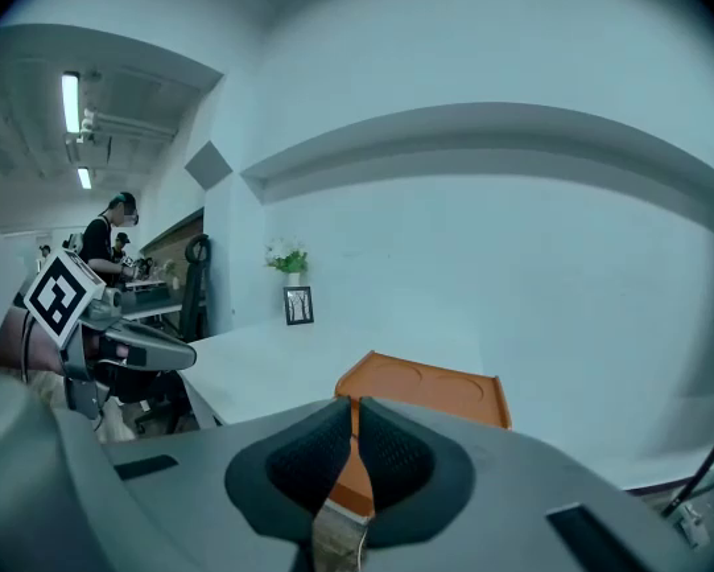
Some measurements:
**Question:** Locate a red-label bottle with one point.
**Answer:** Not in the image

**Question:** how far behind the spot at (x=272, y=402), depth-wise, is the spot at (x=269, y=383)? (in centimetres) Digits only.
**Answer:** 4.9

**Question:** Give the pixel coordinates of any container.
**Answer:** (x=430, y=390)

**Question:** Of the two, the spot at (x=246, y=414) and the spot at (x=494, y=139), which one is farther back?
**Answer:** spot at (x=494, y=139)

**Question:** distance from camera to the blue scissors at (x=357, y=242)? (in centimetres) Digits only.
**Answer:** Blue scissors not visible

